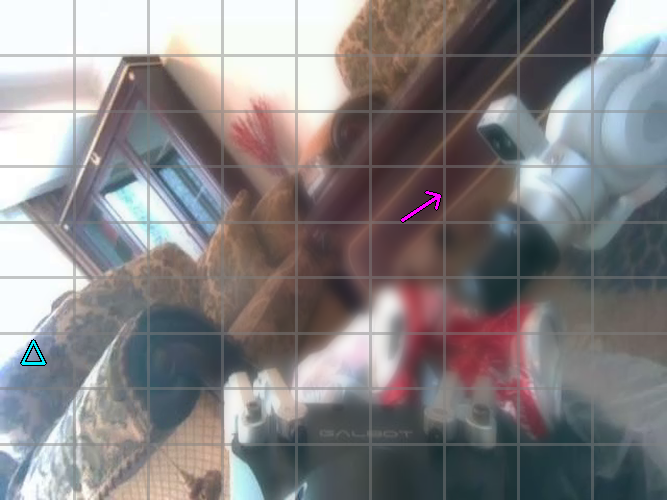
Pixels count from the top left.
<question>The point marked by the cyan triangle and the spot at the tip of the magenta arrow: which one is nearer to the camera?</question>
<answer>spot at the tip of the magenta arrow</answer>
